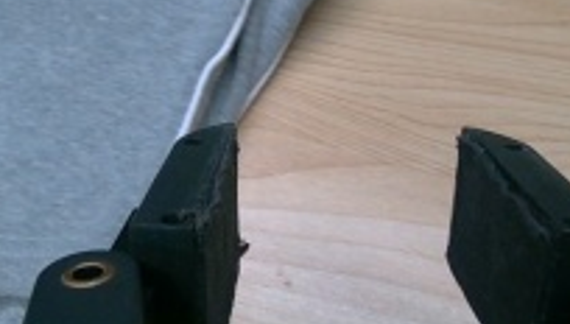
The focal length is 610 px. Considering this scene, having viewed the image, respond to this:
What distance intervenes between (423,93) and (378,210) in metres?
0.06

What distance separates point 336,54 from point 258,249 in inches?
3.72

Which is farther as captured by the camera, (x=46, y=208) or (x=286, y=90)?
(x=286, y=90)

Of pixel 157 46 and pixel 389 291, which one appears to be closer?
pixel 389 291

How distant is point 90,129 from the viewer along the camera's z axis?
0.716 ft

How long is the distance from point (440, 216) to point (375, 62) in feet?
0.25

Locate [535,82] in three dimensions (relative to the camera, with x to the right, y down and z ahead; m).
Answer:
(0.094, -0.030, 0.225)

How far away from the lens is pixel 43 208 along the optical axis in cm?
20.5

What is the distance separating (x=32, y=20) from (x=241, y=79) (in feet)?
0.29

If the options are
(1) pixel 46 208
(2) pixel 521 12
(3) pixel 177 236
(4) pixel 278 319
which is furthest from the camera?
(2) pixel 521 12

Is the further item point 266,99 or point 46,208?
point 266,99

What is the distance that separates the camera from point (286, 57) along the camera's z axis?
9.85 inches

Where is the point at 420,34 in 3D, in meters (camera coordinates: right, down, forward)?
(0.056, -0.053, 0.249)

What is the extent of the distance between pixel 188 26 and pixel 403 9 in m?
0.09

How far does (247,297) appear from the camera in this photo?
18.4cm

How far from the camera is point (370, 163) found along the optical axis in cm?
21.1

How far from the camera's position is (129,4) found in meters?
0.24

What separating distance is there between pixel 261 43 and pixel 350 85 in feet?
0.13

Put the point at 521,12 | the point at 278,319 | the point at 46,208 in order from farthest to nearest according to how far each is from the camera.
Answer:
the point at 521,12
the point at 46,208
the point at 278,319

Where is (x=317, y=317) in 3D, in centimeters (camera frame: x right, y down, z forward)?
(1.0, 4.5, 17.8)

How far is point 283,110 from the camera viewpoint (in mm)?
231

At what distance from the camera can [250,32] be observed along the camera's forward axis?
9.12 inches

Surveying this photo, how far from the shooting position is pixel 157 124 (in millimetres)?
214
